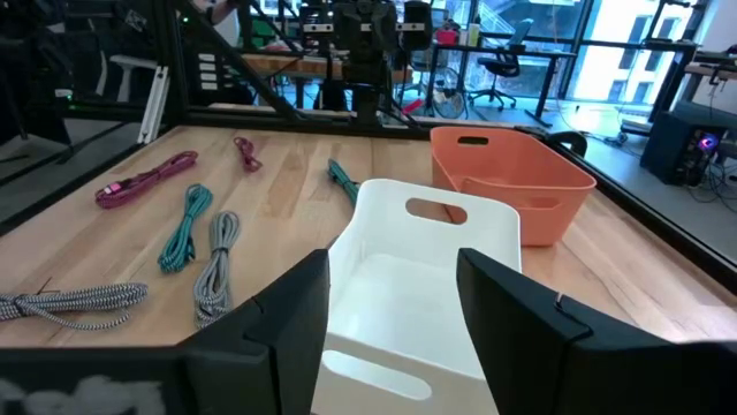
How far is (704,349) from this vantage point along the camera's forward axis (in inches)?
1.51

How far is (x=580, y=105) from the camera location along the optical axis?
4593 mm

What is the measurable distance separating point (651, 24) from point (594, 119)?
1.114 meters

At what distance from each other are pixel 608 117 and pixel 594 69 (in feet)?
1.897

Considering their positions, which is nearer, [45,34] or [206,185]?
[206,185]

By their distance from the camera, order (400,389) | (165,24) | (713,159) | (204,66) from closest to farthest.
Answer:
(400,389) < (165,24) < (204,66) < (713,159)

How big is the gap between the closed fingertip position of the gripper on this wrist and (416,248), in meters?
0.259

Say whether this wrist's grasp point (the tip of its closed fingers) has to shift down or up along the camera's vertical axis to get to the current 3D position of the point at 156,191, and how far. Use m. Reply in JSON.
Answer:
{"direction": "up", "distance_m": 0.036}

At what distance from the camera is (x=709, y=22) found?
3.548m

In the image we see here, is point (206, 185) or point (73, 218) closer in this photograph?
point (73, 218)

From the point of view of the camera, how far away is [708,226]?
2368mm

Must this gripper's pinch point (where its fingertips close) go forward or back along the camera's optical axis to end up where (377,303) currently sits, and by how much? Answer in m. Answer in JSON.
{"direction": "forward", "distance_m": 0.206}

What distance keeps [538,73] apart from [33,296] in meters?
5.138

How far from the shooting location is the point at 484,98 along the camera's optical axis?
4.679 meters

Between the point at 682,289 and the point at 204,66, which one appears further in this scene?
the point at 204,66

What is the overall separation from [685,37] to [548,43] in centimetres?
129.9

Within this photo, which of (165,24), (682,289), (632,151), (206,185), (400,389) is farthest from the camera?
(632,151)

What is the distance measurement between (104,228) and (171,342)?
0.194 metres

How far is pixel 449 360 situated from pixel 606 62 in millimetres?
5185

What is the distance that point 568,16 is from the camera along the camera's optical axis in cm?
429.1

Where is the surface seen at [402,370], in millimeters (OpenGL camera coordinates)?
(17, -80, -183)

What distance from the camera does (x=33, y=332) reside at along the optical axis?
26.6 centimetres

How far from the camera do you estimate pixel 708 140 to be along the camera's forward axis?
2813 mm

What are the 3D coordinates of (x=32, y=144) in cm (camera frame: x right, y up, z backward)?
(-232.1, 42.1, -257.7)

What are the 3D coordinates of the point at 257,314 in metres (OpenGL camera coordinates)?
(-0.020, -0.019, -0.067)

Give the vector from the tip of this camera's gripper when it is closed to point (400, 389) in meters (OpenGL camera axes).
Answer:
(0.009, -0.094, -0.121)

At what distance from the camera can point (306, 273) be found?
0.087 meters
